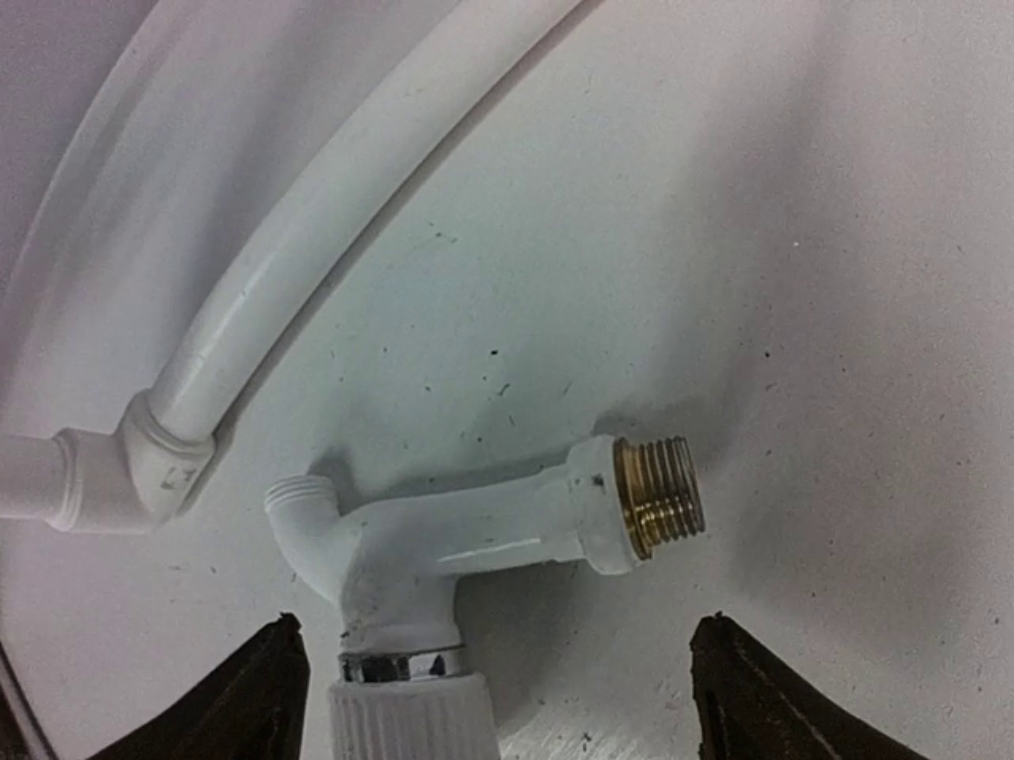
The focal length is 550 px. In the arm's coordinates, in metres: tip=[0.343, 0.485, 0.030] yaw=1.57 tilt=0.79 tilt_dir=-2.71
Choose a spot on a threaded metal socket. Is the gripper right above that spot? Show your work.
Threaded metal socket: at (656, 478)
Going straight down, the gripper lands at: (555, 622)
Error right in the image: about 0.027 m
Error up in the image: about 0.033 m
Image right, in the arm's axes = (cos(yaw), sin(yaw)) = (cos(1.57), sin(1.57)) = (0.001, 1.000)
Image up, in the arm's axes = (-sin(yaw), cos(yaw)) = (-1.000, 0.001)
Move = error right * image right + error up * image up = 0.027 * (0.001, 1.000) + 0.033 * (-1.000, 0.001) = (-0.033, 0.027) m
Goal = tip + move = (0.343, 0.485) + (-0.033, 0.027) = (0.310, 0.512) m
Distance to move = sqrt((-0.033)^2 + 0.027^2) = 0.043 m
Lined up (within 0.02 m)? 0.043 >= 0.02, so no
